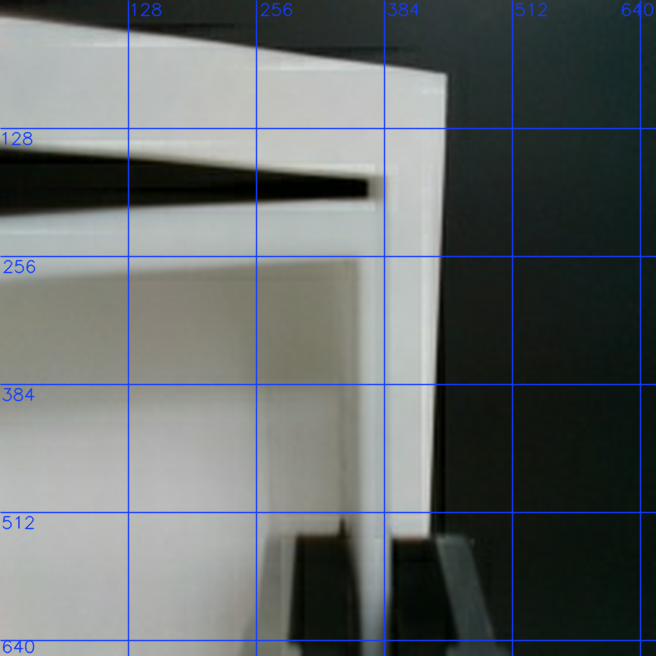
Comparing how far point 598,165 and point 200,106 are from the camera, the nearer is point 200,106.
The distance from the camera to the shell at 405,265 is 160 millimetres.
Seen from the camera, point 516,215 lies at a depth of 196 millimetres.
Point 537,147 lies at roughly 196 millimetres from the camera.
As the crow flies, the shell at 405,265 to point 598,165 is 102 millimetres.
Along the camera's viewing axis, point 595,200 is 202 millimetres out.
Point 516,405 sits 203 millimetres from the camera.
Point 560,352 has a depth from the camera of 205 millimetres.
